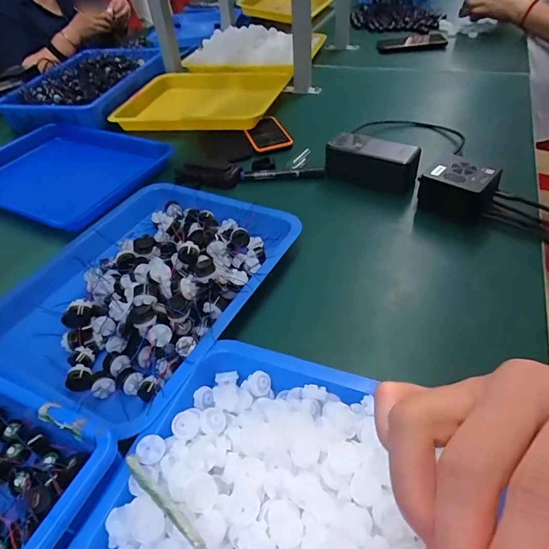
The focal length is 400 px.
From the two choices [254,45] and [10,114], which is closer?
[10,114]

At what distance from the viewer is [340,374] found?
339mm

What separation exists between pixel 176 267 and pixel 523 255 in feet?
1.30

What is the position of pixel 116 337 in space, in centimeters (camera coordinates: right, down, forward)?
(-15.4, 6.1, 39.2)

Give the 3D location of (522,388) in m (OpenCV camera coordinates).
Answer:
(0.084, 0.039, 0.138)

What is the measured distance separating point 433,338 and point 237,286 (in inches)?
8.24

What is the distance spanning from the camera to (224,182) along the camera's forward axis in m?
0.60

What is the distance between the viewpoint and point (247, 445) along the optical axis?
288 mm

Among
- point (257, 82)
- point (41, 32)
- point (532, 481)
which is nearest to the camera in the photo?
point (532, 481)

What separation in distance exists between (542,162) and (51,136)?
5.897ft

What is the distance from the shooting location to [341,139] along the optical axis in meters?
0.59

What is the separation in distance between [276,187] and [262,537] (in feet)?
1.52

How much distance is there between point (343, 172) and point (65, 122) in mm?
548

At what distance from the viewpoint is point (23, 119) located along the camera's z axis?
79.8cm

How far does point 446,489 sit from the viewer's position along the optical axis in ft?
0.40

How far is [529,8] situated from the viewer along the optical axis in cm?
107.2

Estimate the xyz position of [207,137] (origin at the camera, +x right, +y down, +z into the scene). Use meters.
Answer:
(-0.120, -0.246, 0.728)

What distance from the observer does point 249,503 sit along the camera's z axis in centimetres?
26.0

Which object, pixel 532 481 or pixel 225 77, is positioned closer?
pixel 532 481

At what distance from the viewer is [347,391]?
332 millimetres

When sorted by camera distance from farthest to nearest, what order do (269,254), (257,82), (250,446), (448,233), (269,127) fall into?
(257,82) → (269,127) → (448,233) → (269,254) → (250,446)

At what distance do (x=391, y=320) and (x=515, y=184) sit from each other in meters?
0.37

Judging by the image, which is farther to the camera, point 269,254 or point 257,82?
point 257,82
